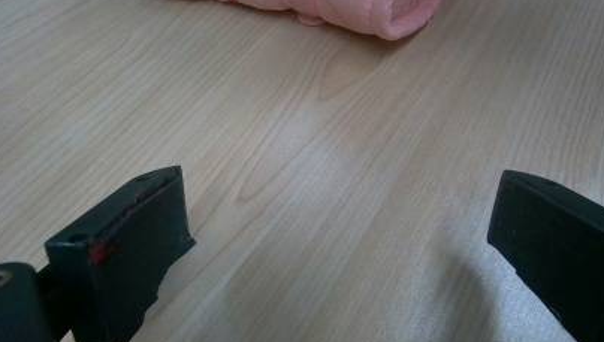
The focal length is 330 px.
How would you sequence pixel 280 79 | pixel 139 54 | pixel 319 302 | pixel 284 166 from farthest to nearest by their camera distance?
pixel 139 54 → pixel 280 79 → pixel 284 166 → pixel 319 302

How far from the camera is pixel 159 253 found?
0.079 meters

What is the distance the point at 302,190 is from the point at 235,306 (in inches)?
1.86

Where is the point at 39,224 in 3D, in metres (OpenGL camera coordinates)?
(-0.107, -0.022, -0.134)

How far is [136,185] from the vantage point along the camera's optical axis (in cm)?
7.9

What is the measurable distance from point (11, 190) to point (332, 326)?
15.1cm

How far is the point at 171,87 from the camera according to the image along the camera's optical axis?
0.547 ft

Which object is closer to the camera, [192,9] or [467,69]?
[467,69]

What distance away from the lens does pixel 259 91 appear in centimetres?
15.7

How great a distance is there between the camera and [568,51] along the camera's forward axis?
0.145 metres

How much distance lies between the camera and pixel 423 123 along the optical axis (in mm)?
135

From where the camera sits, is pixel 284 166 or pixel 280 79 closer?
pixel 284 166

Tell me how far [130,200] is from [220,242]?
0.052 metres

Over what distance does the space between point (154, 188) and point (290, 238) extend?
0.053m

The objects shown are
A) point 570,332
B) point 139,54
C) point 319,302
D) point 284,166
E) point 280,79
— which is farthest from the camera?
point 139,54

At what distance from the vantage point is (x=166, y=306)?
0.110m

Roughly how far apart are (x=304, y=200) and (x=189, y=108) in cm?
7.7

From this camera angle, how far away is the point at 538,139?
12.4 cm

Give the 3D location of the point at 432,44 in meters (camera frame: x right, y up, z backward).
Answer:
(0.065, 0.063, -0.159)

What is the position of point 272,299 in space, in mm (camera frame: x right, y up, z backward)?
(-9, -42, -106)

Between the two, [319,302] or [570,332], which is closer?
[570,332]

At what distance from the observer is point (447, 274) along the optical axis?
103 mm

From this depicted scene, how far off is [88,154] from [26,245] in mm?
44
